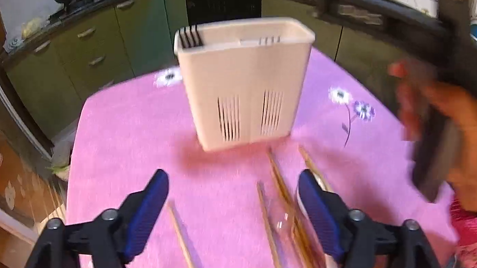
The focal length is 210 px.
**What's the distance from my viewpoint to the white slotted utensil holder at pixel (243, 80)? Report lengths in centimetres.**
21.6

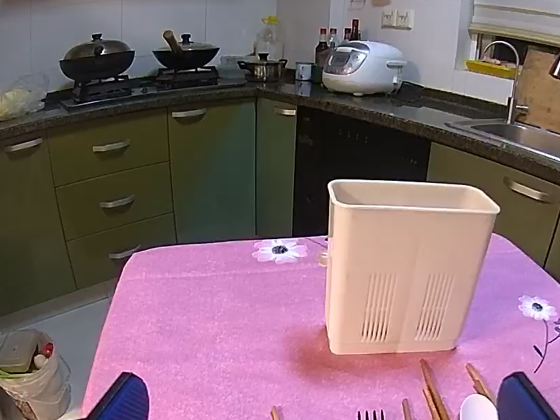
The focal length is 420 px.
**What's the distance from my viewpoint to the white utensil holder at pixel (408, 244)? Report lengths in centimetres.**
34.2

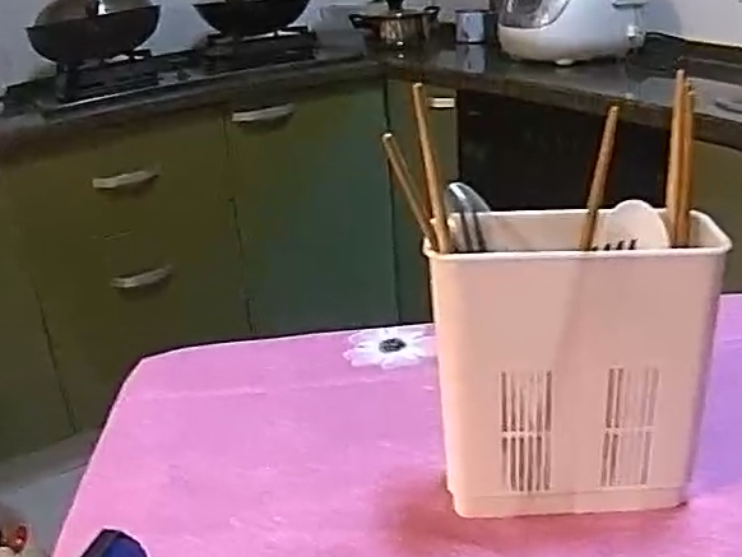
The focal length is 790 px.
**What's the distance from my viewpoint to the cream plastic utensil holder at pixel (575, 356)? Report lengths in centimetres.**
37.9

